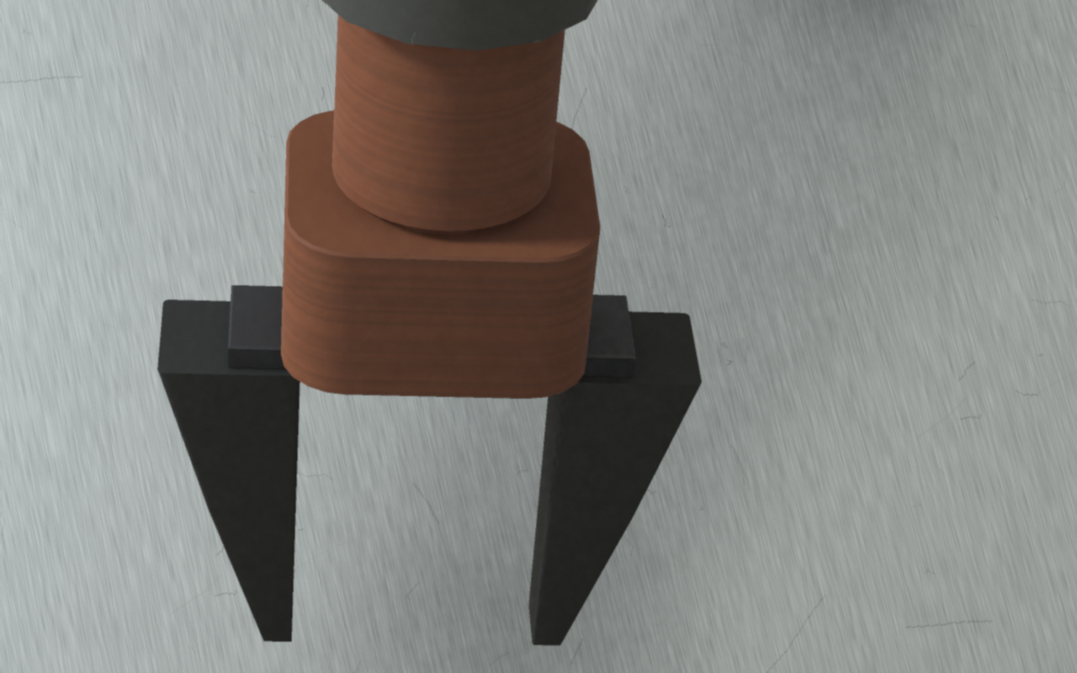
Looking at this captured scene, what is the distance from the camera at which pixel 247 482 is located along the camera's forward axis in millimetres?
596

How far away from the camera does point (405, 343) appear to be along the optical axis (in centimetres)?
55.5

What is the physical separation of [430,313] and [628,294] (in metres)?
0.42

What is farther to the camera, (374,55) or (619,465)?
(619,465)

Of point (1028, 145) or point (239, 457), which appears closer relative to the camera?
point (239, 457)

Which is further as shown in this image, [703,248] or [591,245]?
[703,248]

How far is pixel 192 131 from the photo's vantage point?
3.223 ft

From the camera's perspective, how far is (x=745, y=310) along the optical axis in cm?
96.6

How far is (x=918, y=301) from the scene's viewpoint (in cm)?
96.6

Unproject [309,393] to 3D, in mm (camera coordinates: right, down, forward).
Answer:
(-81, 20, 960)

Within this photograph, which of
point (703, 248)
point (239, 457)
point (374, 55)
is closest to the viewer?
point (374, 55)

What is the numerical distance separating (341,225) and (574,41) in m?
0.45

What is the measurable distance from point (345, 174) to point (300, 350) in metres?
0.04

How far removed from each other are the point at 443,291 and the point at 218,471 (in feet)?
0.26

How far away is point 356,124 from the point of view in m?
0.54

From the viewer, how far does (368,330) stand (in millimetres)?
552

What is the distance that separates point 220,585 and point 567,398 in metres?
0.39

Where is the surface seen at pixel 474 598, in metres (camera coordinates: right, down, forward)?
(-0.022, 0.091, 0.943)

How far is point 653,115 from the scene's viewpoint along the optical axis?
3.223 ft

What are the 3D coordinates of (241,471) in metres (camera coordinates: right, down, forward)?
(-0.065, 0.030, 0.594)

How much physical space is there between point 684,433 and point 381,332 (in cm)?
41.2

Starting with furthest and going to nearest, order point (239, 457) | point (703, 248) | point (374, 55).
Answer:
point (703, 248), point (239, 457), point (374, 55)

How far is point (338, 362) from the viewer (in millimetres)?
557
